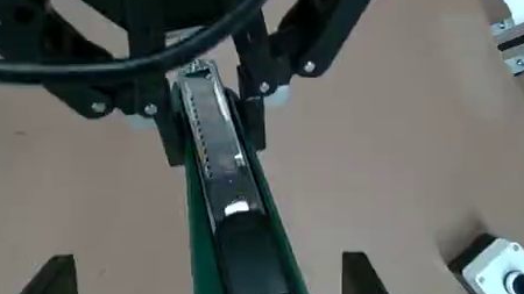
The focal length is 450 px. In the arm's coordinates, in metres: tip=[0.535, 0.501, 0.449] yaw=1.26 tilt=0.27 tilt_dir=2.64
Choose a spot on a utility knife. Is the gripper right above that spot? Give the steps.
Utility knife: pixel (234, 248)
Going straight down, the gripper lands at: (213, 256)
Error right in the picture ≈ 0.005 m
Error up in the picture ≈ 0.009 m
Picture right, in the arm's axes = (cos(yaw), sin(yaw)) = (cos(1.26), sin(1.26)) = (0.306, 0.952)
Picture up, in the arm's axes = (-sin(yaw), cos(yaw)) = (-0.952, 0.306)
Move = error right × picture right + error up × picture up = 0.005 × (0.306, 0.952) + 0.009 × (-0.952, 0.306) = (-0.007, 0.008) m
Goal = tip + move = (0.535, 0.501) + (-0.007, 0.008) = (0.528, 0.509) m
Length of the move = √((-0.007)² + 0.008²) = 0.011 m
Lined up (within 0.02 m)? 0.011 < 0.02, so yes
